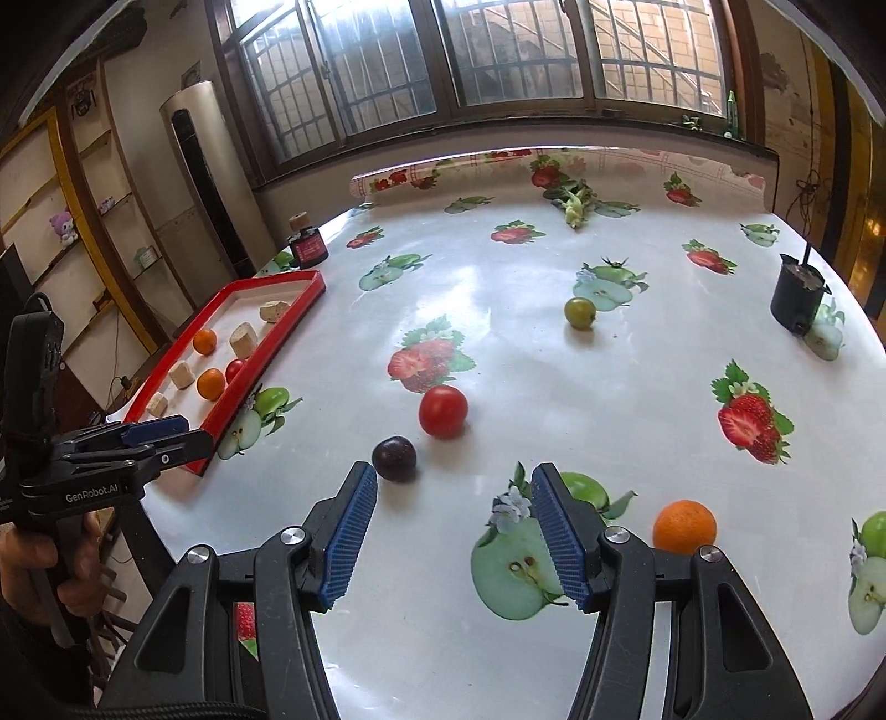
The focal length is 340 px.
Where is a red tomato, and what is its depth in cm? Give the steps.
Position in the image: (444, 406)
Opposite edges: (433, 435), (451, 387)
Size in pixels = sqrt((451 - 433)**2 + (435 - 387)**2) = 51 px
Physical size ~ 3.3 cm
Distance from the camera = focal length * physical size / size in pixels = 340 * 3.3 / 51 = 22.0 cm
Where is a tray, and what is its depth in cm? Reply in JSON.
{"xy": [238, 301], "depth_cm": 47.0}
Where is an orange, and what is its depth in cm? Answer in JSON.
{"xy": [684, 526], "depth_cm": 12.5}
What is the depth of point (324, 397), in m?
0.279
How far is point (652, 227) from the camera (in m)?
0.392
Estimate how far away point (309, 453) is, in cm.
23.8
